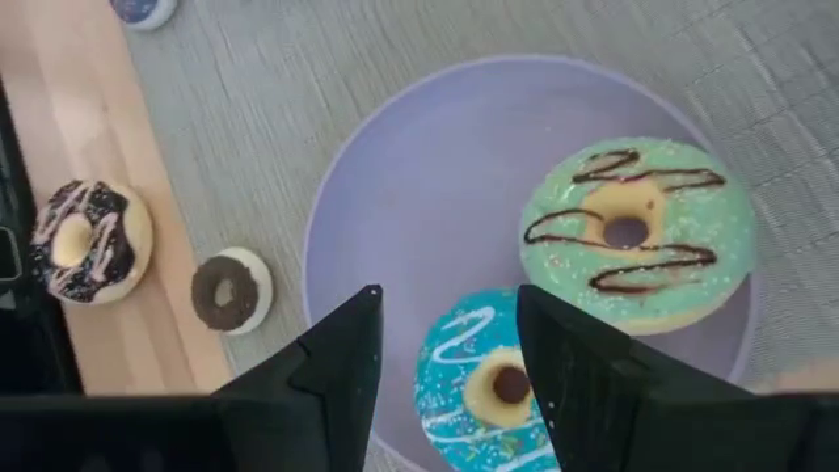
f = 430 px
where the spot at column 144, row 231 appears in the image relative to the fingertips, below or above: Above.
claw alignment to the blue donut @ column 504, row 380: Right by 0.026 m, then down by 0.065 m.
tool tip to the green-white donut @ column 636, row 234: 0.104 m.
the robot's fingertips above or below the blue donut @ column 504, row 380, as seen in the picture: Above.
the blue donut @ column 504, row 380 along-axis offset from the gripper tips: 0.053 m.
